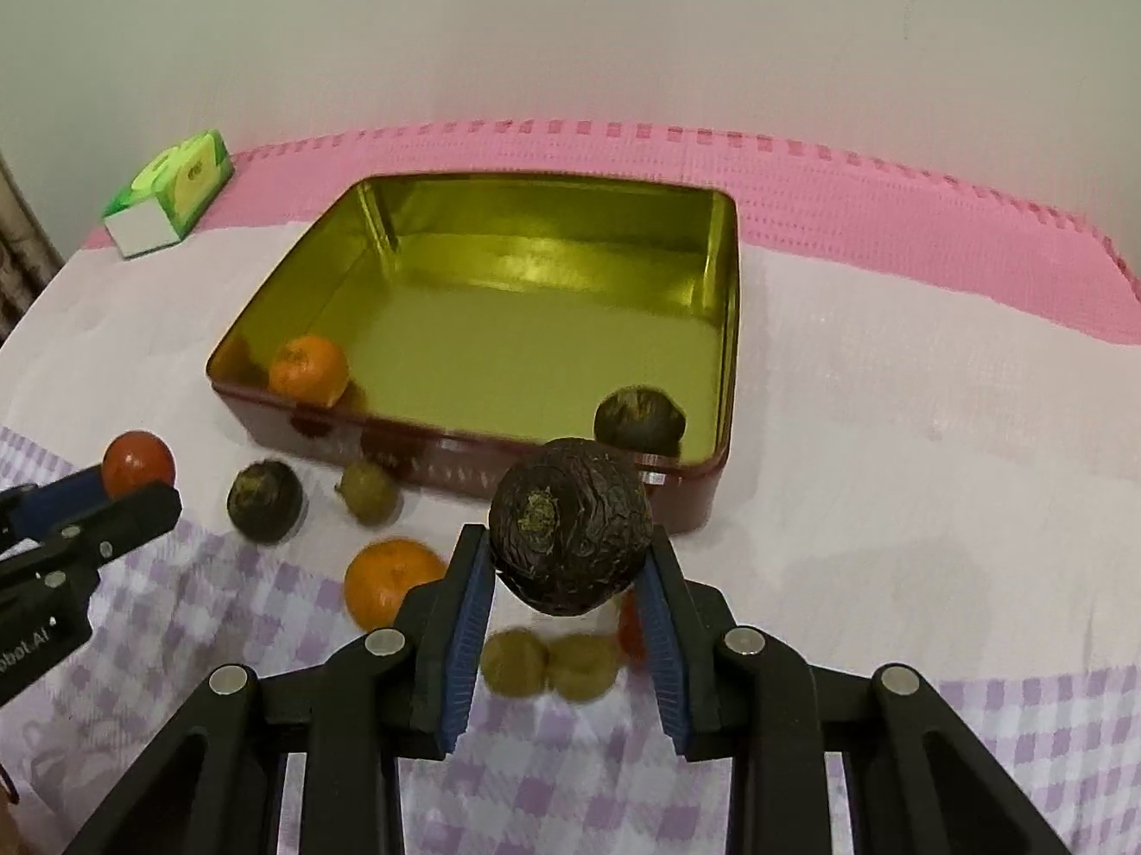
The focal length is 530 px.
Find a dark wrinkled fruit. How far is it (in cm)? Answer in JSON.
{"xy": [568, 514], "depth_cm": 10.5}
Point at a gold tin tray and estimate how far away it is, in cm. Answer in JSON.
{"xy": [487, 307], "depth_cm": 29.0}
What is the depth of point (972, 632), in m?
0.157
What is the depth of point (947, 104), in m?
0.302
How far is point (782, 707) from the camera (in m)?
0.061
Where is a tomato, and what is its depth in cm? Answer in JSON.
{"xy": [136, 459], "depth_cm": 13.9}
